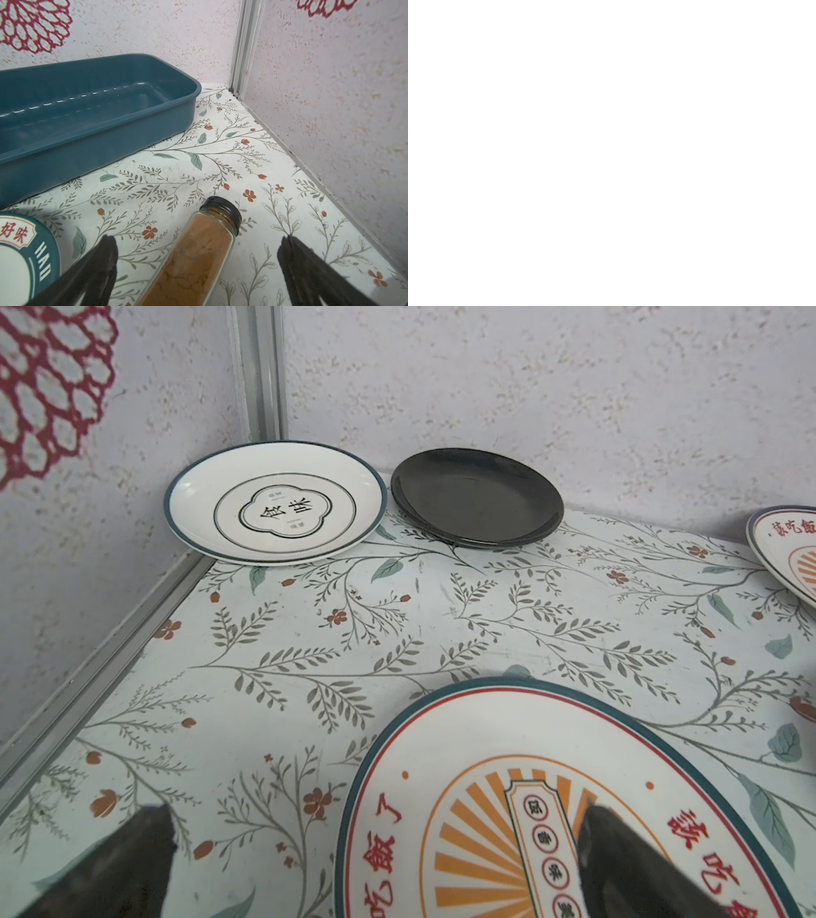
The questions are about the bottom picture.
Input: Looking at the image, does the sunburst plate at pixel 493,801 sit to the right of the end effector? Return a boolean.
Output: true
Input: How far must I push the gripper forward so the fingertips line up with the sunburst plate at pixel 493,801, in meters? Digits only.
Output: 0.076
